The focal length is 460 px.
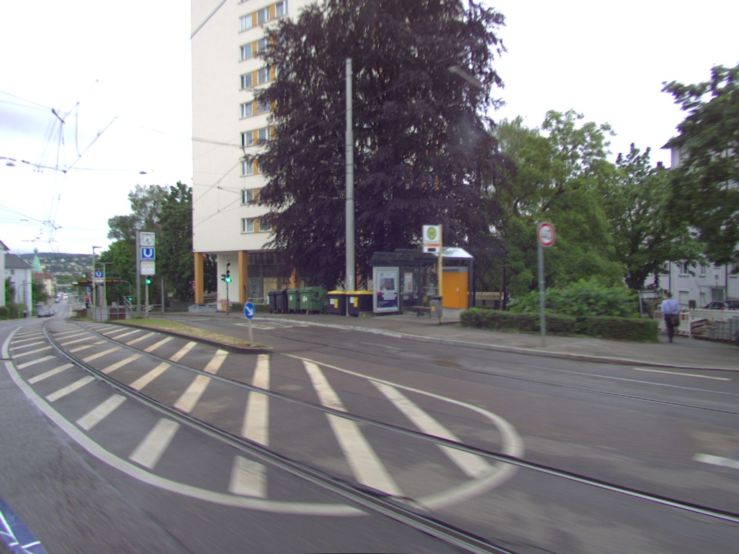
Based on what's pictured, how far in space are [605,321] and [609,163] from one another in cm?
1551

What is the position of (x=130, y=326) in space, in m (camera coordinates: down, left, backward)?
(1.68, 8.34, -15.85)

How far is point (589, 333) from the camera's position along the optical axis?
12687 millimetres

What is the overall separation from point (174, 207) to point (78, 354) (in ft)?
161

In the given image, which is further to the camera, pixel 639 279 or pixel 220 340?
pixel 639 279

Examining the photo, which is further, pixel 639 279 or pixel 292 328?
pixel 639 279

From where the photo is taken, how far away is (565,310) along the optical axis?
44.4 ft

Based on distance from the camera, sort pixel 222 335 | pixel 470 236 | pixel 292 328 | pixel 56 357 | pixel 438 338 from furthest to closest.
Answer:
pixel 470 236, pixel 292 328, pixel 438 338, pixel 222 335, pixel 56 357

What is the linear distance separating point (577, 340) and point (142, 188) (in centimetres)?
7311

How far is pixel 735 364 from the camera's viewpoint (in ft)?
30.2

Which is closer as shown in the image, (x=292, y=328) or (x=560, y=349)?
(x=560, y=349)

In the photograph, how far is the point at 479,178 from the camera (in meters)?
25.9

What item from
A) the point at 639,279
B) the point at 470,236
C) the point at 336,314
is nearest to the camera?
the point at 336,314

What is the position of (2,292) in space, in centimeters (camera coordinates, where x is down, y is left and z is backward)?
(231, 5835, -7190)

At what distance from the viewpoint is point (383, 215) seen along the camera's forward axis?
73.6 feet

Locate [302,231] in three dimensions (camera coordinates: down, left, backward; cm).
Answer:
(-252, 380, -2599)

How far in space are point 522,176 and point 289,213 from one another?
1473 cm

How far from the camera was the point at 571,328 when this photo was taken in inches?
529

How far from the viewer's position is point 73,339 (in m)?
11.8

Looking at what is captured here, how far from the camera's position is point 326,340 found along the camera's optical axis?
467 inches

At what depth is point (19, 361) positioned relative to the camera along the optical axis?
8.38m

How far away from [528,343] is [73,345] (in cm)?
1080

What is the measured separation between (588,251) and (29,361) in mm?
23264
